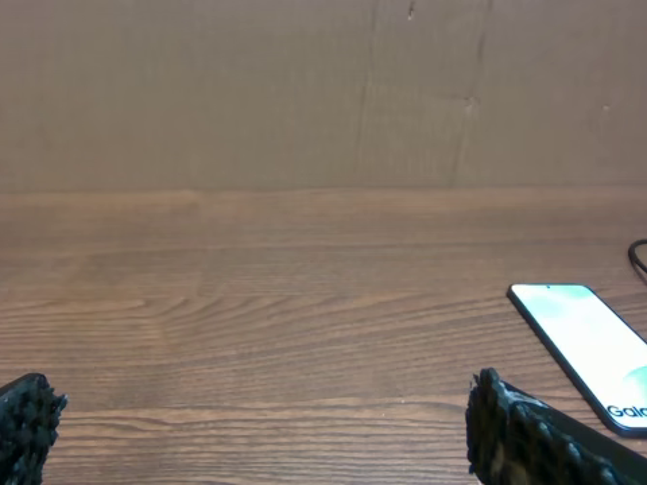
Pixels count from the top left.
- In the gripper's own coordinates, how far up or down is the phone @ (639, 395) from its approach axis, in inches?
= 6.0 down
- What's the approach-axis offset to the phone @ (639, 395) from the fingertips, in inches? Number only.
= 6.0
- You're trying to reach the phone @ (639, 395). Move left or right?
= right
